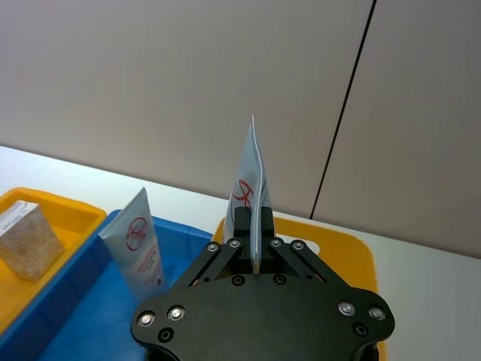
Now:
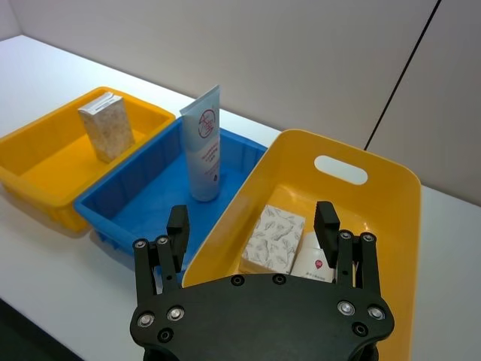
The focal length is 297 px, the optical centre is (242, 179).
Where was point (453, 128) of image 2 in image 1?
[389, 181]
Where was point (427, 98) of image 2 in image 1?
[359, 157]
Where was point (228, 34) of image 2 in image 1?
[152, 114]
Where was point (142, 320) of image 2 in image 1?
on the gripper
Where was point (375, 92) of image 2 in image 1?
[310, 156]
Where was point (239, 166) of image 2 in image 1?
[185, 253]
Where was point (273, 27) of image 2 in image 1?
[198, 105]
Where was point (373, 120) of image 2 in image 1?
[314, 181]
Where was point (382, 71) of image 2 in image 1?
[312, 137]
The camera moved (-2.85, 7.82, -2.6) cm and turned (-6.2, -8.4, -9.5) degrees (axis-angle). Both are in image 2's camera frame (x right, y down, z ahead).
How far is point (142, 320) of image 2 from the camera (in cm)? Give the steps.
Same point in image 1: it moves with the camera, so can't triangulate
Estimated depth ≈ 10.6 cm
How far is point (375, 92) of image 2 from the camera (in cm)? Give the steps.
Same point in image 1: (310, 156)
Lens distortion: small
With the camera's turn undone = (310, 156) rotated by (6.2, 8.4, 9.5) degrees = (365, 138)
Parallax in y = 138 − 92 = 46 px
Pixels from centre = 138 − 179 = -41 px
Depth = (focal length × move down − pixels from centre × move ahead) / parallax = (297 × 7.82 − (-41) × (-2.6)) / 46 = (2322.54 − 106.6) / 46 = 2215.94 / 46 = 48.2 cm
